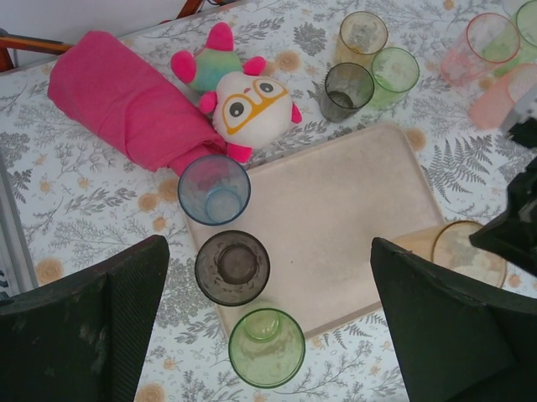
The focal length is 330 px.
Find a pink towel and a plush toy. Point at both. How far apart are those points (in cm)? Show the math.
Pink towel: pixel (103, 85), depth ≈ 46.0 cm
Plush toy: pixel (254, 109), depth ≈ 45.6 cm
Gap across the image ≈ 21.6 cm
Depth gap = 46.0 - 45.6 = 0.4 cm
Distance = √(gap across the image² + depth gap²) = √(21.6² + 0.4²) = 21.6 cm
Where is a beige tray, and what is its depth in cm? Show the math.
Pixel: (346, 192)
Edge pixels: (286, 157), (357, 316)
Apparent size = √((357 - 286)² + (316 - 157)²) = 174 px
True size ≈ 27.0 cm
Depth = focal length × true size / apparent size = 330 × 27.0 / 174 = 51.2 cm
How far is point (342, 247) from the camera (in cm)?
51.2
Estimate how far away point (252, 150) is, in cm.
49.4
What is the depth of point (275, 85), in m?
0.48
